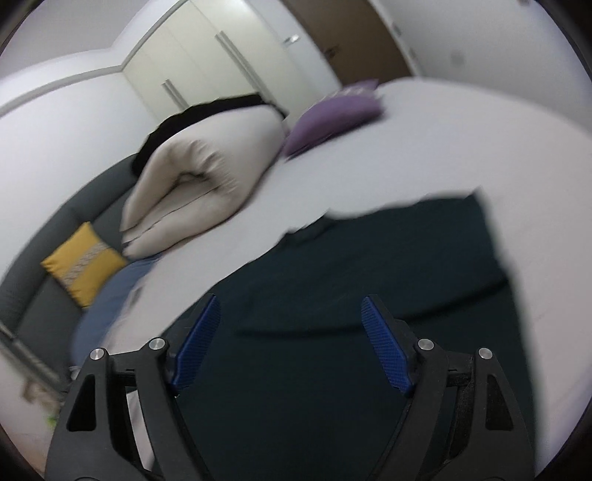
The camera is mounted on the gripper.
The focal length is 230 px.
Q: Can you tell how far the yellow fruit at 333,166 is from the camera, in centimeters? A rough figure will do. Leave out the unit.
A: no yellow fruit in view
Q: need distance pixel 199,242 to pixel 317,140
Measure in centimeters. A rough figure will do. Leave out the unit.
A: 59
Q: Find the white bed and give the pixel.
A: 462,133
Q: Estimate depth: the dark green knit sweater at 382,259. Measure in centimeters. A rough figure will do. Leave out the unit.
A: 26
Q: Now find how far pixel 315,172 is from pixel 178,147. Measure in centimeters. A rough figure will do. Leave out the unit.
A: 50
Q: Looking at this photo, what's the depth of the purple pillow at 333,114, in centimeters? A rough figure will do. Leave out the unit.
A: 74
